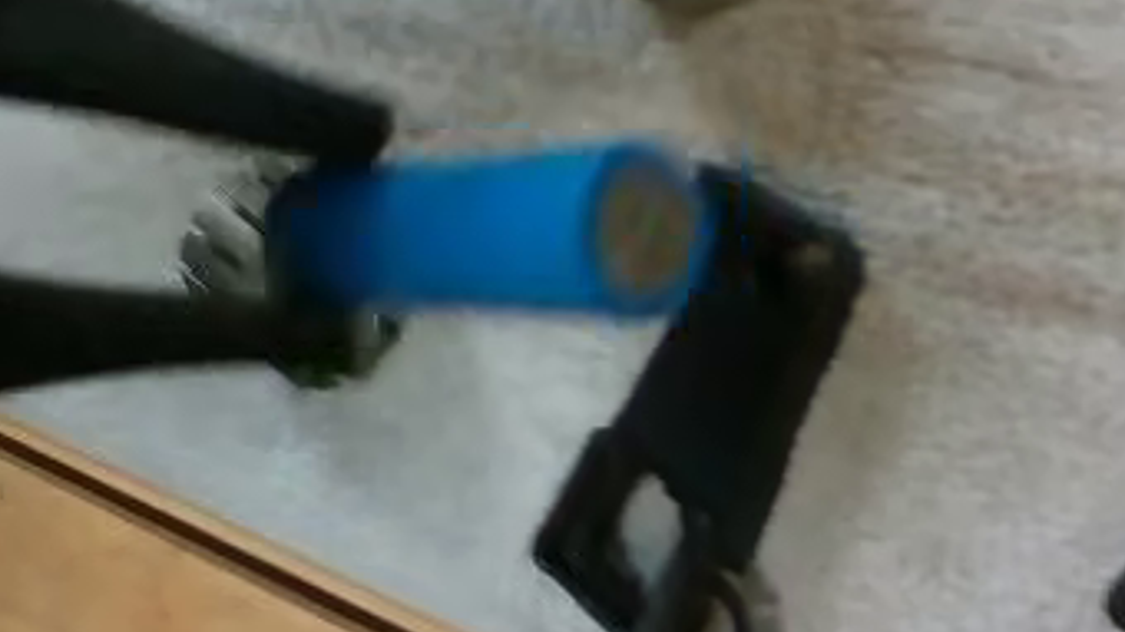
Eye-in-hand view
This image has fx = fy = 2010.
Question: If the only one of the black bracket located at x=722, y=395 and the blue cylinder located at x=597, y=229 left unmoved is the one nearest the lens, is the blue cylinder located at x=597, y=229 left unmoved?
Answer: yes

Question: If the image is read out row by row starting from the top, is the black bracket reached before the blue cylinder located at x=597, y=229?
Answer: no

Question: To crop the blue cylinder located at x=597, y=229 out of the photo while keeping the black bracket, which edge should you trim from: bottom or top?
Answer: top

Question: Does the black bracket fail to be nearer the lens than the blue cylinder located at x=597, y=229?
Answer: yes

